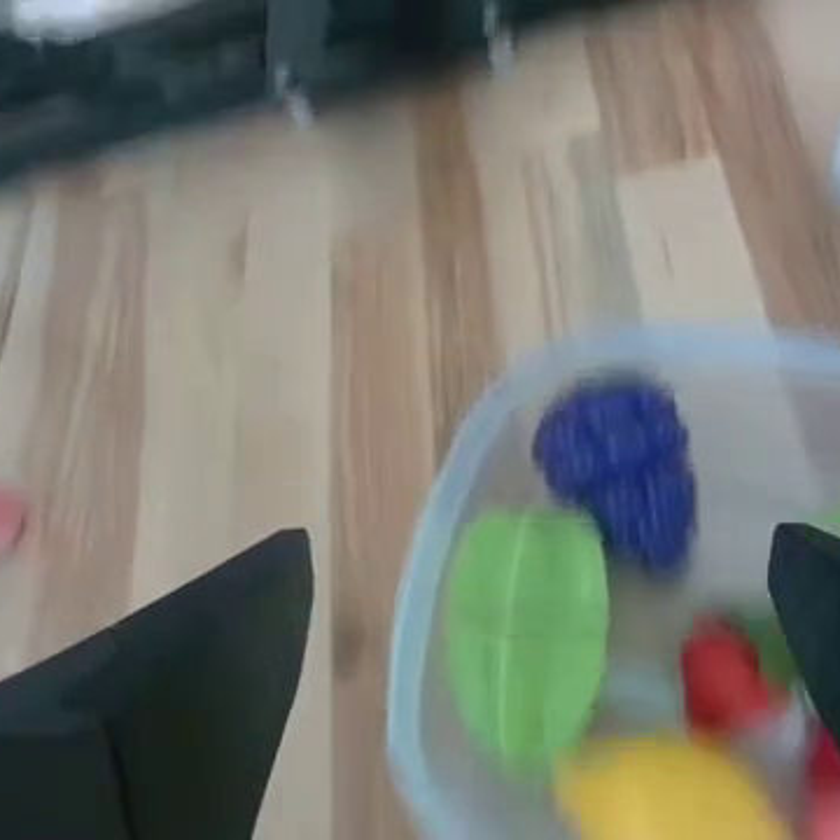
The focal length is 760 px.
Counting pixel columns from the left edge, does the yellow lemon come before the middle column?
No

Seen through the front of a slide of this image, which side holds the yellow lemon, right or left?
Right

